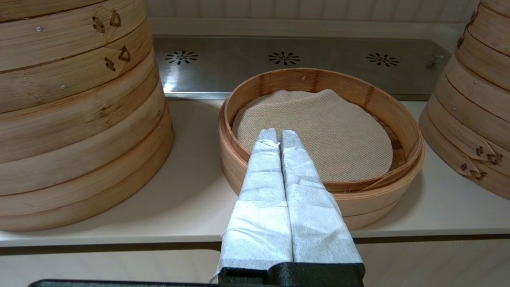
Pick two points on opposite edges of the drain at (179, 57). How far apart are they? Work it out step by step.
Physical span ≈ 7.4 cm
Endpoints: (165, 59), (197, 56)
Apparent span = √((197 − 165)² + (59 − 56)²) = 32 px
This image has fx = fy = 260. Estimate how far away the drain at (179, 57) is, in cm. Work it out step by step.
Distance = focal length × physical span / apparent span = 260 × 7.4 / 32 = 60.1 cm
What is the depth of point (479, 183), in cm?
35.2
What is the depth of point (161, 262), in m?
0.33
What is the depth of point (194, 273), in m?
0.35
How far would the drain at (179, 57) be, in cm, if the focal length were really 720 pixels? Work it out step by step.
Distance = focal length × physical span / apparent span = 720 × 7.4 / 32 = 166.5 cm
